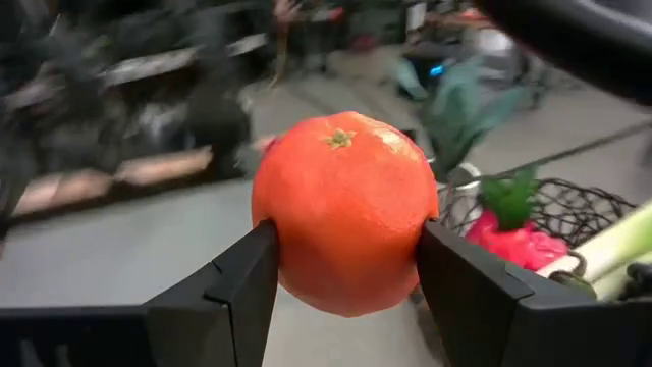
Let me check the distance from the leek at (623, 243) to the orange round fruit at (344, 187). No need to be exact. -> 36 cm.
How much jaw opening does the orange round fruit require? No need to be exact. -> 5 cm.
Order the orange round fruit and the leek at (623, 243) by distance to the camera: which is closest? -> The orange round fruit.
